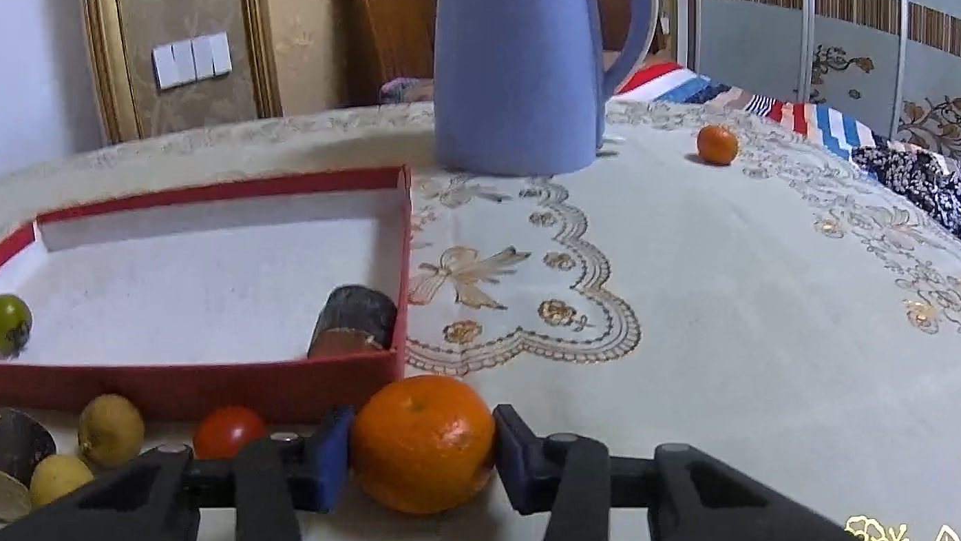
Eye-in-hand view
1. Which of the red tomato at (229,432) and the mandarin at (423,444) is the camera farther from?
My answer is the red tomato.
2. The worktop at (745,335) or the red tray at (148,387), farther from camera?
I'd go with the worktop.
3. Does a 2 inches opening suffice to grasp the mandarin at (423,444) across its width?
yep
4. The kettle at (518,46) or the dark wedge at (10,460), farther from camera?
I'd go with the kettle.
